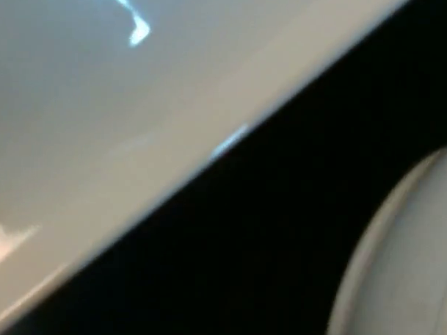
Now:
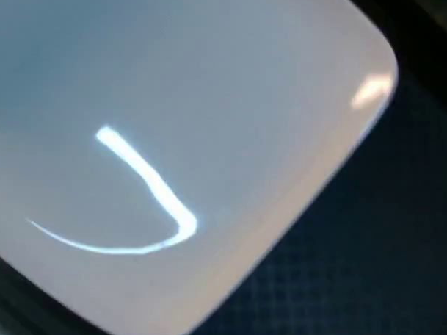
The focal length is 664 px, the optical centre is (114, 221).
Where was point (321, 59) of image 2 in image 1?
out of view
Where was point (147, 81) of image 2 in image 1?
out of view
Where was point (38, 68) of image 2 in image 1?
out of view
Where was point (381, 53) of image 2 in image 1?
out of view
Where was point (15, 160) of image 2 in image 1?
out of view
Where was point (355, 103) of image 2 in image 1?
out of view
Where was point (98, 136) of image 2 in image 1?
out of view
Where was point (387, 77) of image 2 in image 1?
out of view
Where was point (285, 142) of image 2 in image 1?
out of view
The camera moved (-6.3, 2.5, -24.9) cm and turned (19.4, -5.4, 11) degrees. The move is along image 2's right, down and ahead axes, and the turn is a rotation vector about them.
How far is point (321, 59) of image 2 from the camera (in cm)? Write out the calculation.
In image 1: out of view, so can't triangulate
Depth ≈ 38.4 cm
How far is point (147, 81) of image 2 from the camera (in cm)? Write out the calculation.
In image 1: out of view, so can't triangulate
Depth ≈ 37.4 cm
